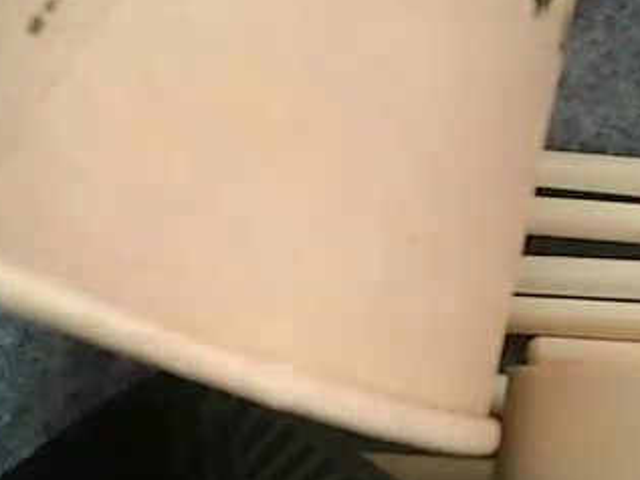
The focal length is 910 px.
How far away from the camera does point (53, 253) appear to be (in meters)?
0.068

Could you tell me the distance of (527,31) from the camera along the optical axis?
0.280 ft

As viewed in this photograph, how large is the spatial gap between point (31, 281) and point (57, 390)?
7.3 centimetres

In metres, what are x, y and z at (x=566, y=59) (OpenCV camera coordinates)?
(0.037, -0.027, 0.143)

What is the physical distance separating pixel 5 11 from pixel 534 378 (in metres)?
0.069

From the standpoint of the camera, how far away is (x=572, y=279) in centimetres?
13.3

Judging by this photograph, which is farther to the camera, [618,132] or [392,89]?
[618,132]

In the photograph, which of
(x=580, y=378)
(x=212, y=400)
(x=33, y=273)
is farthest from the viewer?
(x=212, y=400)

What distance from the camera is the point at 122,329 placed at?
0.221 ft

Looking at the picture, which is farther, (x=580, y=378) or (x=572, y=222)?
(x=572, y=222)

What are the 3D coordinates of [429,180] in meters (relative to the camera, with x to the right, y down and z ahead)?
(0.009, -0.005, 0.078)

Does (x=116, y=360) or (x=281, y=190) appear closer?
(x=281, y=190)

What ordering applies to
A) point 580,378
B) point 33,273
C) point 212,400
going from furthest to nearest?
1. point 212,400
2. point 580,378
3. point 33,273

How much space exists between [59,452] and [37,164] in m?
0.047

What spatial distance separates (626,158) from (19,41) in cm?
9.3

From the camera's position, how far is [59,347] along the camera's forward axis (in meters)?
0.137

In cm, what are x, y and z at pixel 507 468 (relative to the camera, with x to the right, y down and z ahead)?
(2.2, 2.6, 10.8)

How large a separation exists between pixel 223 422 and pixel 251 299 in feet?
0.159

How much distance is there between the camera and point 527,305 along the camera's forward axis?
0.133 meters

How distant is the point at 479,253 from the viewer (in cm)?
8.3

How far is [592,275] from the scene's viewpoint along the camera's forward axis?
0.438ft

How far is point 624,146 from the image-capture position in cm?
14.1

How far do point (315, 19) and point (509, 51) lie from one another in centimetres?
2.0
